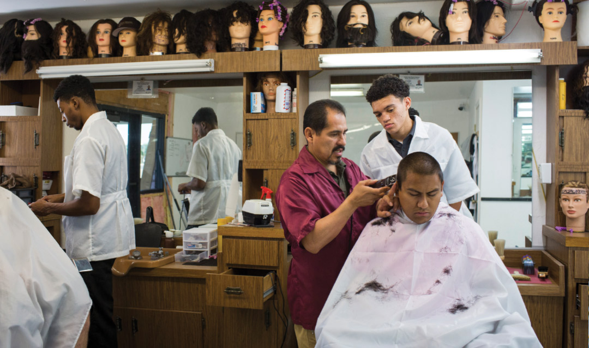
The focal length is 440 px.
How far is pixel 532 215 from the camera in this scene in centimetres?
308

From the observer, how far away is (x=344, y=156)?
335 cm

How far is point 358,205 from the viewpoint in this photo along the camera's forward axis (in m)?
1.62

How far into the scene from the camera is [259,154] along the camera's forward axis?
3078 mm

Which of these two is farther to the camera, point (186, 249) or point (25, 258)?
point (186, 249)

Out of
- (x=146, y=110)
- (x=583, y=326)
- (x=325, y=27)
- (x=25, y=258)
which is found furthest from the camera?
(x=146, y=110)

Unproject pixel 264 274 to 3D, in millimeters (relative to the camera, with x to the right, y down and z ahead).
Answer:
(-191, 631, 2781)

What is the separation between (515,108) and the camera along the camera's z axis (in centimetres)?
311

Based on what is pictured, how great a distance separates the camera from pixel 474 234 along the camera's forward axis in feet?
5.92

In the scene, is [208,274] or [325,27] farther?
[325,27]

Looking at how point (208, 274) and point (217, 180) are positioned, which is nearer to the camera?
point (208, 274)

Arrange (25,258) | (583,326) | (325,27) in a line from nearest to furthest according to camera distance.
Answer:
(25,258)
(583,326)
(325,27)

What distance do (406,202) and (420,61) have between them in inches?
53.2

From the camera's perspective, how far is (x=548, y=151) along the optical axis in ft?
9.86

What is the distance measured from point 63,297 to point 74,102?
150 centimetres

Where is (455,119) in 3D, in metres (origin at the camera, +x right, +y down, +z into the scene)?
(1.15, -0.39, 3.14)

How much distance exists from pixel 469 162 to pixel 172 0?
2484 mm

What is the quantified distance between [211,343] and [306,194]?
5.75ft

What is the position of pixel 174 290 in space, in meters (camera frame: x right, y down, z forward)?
(-0.82, 0.80, 3.04)

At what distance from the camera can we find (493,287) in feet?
5.32

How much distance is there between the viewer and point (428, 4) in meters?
3.13

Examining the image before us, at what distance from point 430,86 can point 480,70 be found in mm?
353

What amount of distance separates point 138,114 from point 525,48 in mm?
2868
